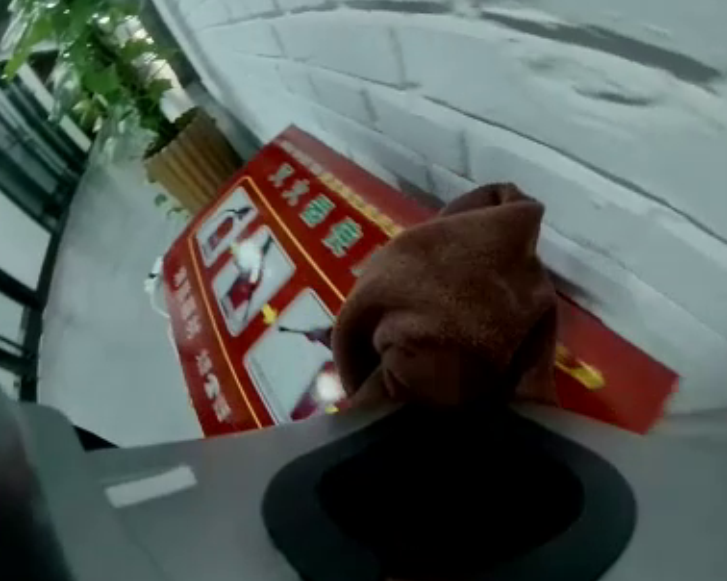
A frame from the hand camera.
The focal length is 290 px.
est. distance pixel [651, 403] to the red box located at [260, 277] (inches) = 8.2
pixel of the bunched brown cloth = [452, 297]
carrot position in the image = carrot not found
